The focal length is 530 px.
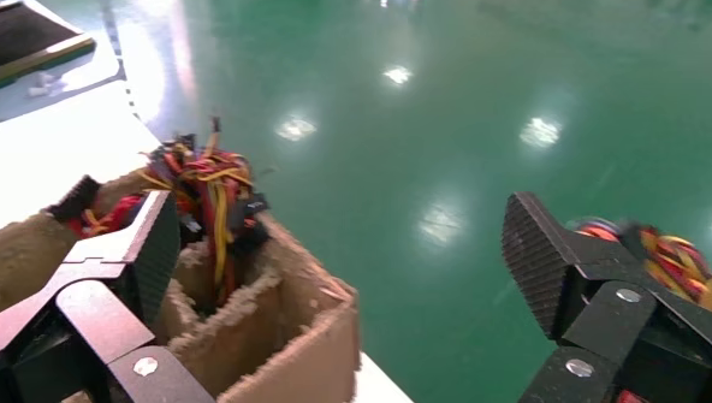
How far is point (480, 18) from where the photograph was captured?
3.240 meters

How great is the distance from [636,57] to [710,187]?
1.071 m

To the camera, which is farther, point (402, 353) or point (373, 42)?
point (373, 42)

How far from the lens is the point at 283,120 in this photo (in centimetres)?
232.5

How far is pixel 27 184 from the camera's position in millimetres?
891

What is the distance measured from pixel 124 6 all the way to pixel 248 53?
3.565 feet

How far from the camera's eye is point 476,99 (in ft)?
8.346

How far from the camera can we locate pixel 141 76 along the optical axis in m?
2.564

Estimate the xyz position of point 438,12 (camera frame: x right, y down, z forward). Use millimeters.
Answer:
(507, -1179, 3277)

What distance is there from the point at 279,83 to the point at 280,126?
0.382m

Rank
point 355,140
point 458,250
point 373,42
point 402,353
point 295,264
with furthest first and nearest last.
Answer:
point 373,42 → point 355,140 → point 458,250 → point 402,353 → point 295,264

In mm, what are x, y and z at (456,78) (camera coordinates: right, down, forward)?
(500, -621, 2677)

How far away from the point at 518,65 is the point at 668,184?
998mm

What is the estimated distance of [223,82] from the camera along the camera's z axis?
2546mm

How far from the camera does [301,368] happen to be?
0.387 m

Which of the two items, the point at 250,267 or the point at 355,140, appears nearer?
the point at 250,267

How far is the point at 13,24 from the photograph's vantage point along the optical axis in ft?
6.196

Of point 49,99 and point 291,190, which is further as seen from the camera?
point 291,190

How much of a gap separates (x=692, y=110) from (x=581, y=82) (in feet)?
1.611

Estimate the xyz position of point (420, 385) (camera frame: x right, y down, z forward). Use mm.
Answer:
(169, 493, 1453)

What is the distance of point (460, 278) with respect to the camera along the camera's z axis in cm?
173.3

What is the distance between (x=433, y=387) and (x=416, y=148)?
1.062 meters

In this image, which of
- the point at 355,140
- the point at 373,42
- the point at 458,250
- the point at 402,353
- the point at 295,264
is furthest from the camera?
the point at 373,42
